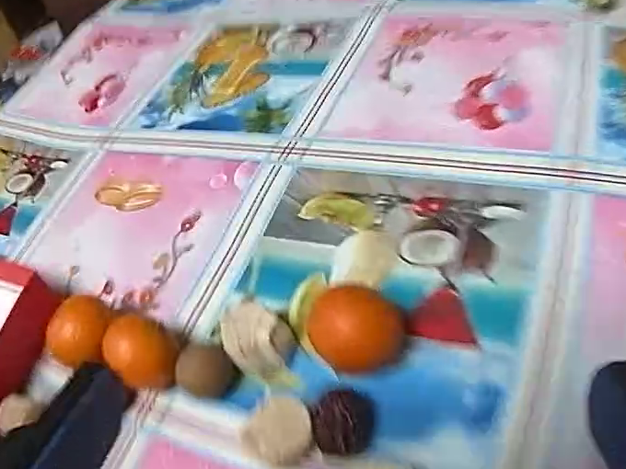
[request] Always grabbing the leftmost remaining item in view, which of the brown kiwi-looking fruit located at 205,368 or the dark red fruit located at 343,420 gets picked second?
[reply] the dark red fruit
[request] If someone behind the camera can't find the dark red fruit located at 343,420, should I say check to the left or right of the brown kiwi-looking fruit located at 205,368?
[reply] right
